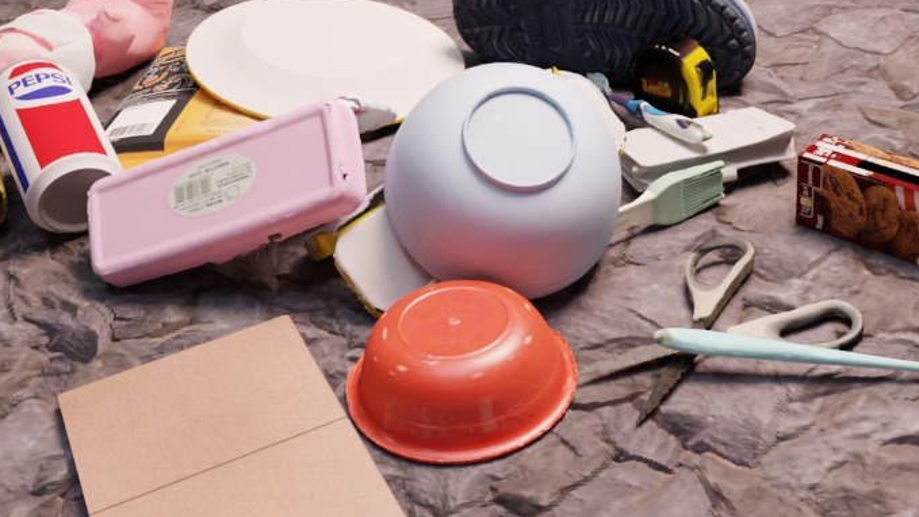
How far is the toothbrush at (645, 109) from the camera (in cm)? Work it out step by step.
Edges: (584, 75), (710, 138)
Actual size across the line of sight ≈ 10.2 cm
Size in pixels = √((710 - 584)² + (138 - 75)²) = 141 px
Focal length ≈ 1240 px
Distance = focal length · actual size / size in pixels = 1240 · 10.2 / 141 = 89.7 cm
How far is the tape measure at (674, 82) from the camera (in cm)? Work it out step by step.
Edges: (630, 78), (716, 78)
Actual size across the line of sight ≈ 6.4 cm
Size in pixels = 716 - 630 = 86 px
Distance = focal length · actual size / size in pixels = 1240 · 6.4 / 86 = 92.3 cm
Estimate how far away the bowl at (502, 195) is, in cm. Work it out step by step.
Edges: (384, 180), (622, 180)
Actual size across the line of sight ≈ 14.2 cm
Size in pixels = 622 - 384 = 238 px
Distance = focal length · actual size / size in pixels = 1240 · 14.2 / 238 = 74.0 cm
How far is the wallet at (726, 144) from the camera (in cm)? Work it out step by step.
Edges: (621, 165), (794, 131)
Actual size across the line of sight ≈ 12.2 cm
Size in pixels = √((794 - 621)² + (165 - 131)²) = 176 px
Distance = focal length · actual size / size in pixels = 1240 · 12.2 / 176 = 86.0 cm
